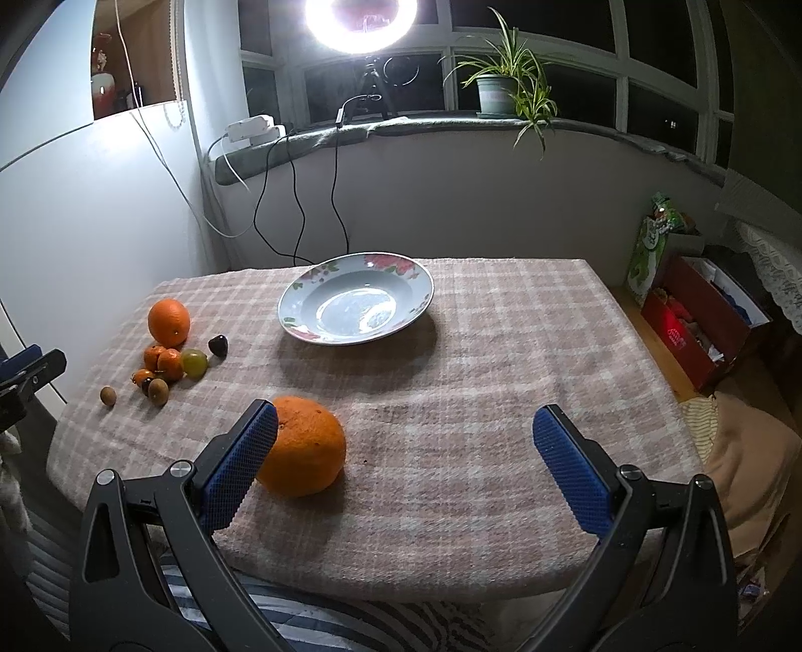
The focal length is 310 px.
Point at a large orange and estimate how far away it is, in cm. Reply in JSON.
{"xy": [305, 460], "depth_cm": 17.3}
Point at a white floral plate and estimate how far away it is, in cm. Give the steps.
Pixel: (355, 297)
Opposite edges: (278, 318), (431, 279)
Apparent size = sqrt((431 - 278)^2 + (318 - 279)^2) = 158 px
Real size: about 17.8 cm
Distance = focal length * real size / apparent size = 310 * 17.8 / 158 = 34.9 cm
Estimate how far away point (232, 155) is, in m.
0.613
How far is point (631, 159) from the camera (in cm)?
54.6
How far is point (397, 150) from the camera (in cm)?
60.9
